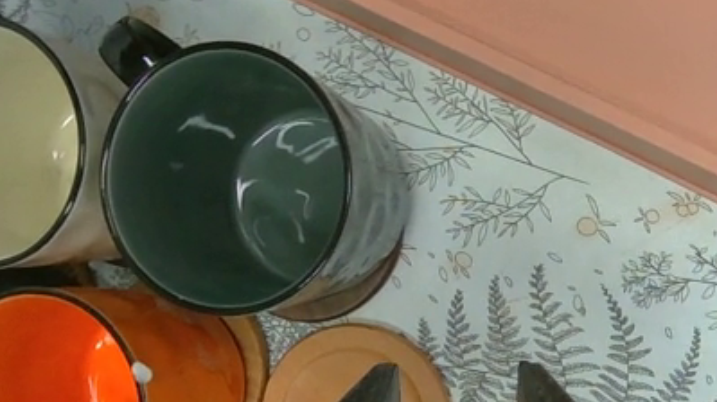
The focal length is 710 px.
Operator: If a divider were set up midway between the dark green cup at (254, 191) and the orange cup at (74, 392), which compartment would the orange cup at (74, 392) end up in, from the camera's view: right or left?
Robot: left
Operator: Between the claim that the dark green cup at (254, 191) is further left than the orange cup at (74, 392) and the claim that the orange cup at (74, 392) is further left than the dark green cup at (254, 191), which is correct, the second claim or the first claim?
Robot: the second claim
